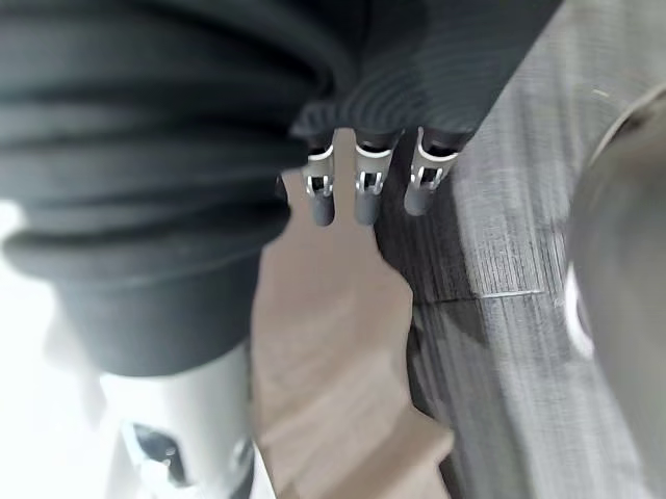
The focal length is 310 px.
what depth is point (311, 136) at 8.9 cm
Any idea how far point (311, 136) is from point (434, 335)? 59.2 cm
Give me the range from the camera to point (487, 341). 56.6 cm
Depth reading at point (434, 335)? 61.1 cm
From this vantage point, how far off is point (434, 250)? 59.1 cm
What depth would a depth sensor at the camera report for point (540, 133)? 48.7 cm
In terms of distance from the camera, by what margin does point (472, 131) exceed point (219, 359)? 2.3 cm
